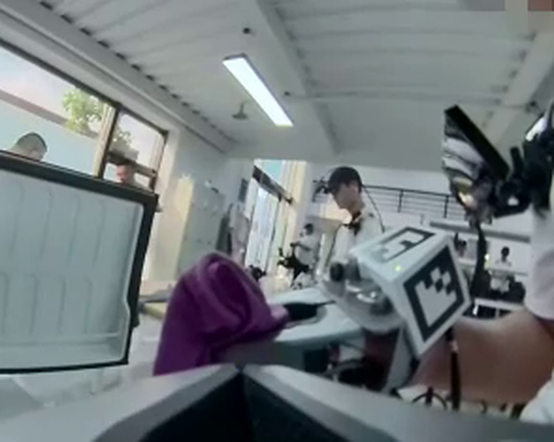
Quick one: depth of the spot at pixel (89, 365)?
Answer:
Approx. 0.475 m
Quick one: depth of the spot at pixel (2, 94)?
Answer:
Approx. 1.773 m
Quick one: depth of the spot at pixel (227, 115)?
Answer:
Approx. 3.723 m
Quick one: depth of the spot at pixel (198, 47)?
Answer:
Approx. 2.313 m
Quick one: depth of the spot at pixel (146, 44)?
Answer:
Approx. 2.264 m
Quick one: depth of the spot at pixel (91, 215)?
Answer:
Approx. 0.487 m
